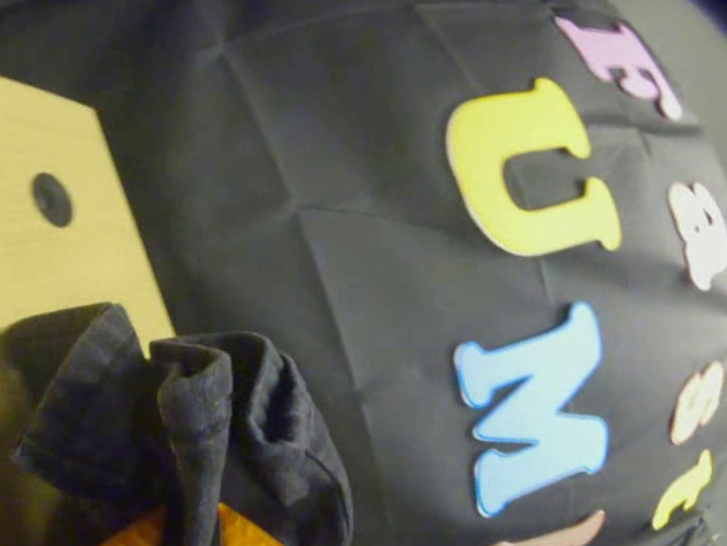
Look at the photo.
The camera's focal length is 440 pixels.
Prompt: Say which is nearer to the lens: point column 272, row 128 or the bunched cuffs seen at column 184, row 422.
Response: bunched cuffs seen at column 184, row 422

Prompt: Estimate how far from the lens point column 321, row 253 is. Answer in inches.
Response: 25

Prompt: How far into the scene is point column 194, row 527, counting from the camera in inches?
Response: 3

